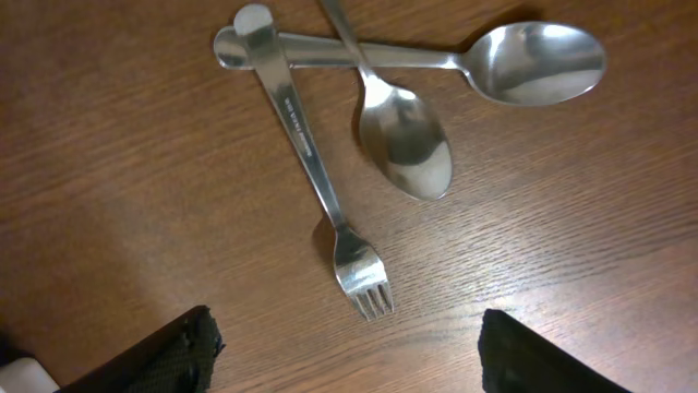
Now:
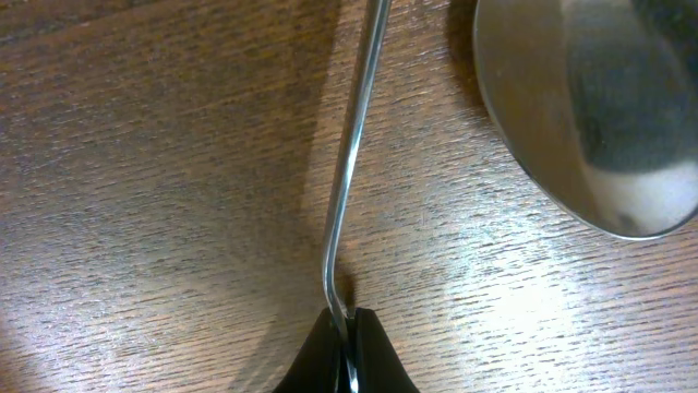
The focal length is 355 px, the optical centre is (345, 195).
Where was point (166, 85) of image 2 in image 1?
[247, 169]
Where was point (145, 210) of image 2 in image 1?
[237, 223]
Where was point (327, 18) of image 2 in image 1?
[309, 135]
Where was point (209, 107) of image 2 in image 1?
[265, 175]
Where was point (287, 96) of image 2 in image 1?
[296, 167]
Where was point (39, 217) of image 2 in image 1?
[189, 233]
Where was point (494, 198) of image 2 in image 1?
[390, 197]
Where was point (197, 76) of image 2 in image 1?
[259, 164]
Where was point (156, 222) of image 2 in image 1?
[242, 228]
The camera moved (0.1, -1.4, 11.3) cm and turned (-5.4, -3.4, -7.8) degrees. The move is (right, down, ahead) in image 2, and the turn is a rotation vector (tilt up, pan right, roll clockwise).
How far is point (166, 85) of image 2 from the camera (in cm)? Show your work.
Same point in image 1: (247, 169)
Lens distortion: small
Corrected for the turn = (247, 169) rotated by (5.4, 3.4, 7.8) degrees = (275, 124)
Parallax in x = 275 − 166 = 109 px
Pixels from centre = 275 − 345 = -70 px
Depth = (focal length × move right − pixels from centre × move ahead) ÷ parallax = (355 × 0.1 − (-70) × 11.3) ÷ 109 = (35.5 − (-791)) ÷ 109 = 826.5 ÷ 109 = 7.6 cm
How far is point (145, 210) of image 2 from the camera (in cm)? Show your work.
Same point in image 1: (237, 223)
Lens distortion: small
Corrected for the turn = (237, 223) rotated by (5.4, 3.4, 7.8) degrees = (259, 176)
Parallax in x = 259 − 145 = 114 px
Pixels from centre = 259 − 345 = -86 px
Depth = (focal length × move right − pixels from centre × move ahead) ÷ parallax = (355 × 0.1 − (-86) × 11.3) ÷ 114 = (35.5 − (-971.8)) ÷ 114 = 1007.3 ÷ 114 = 8.8 cm
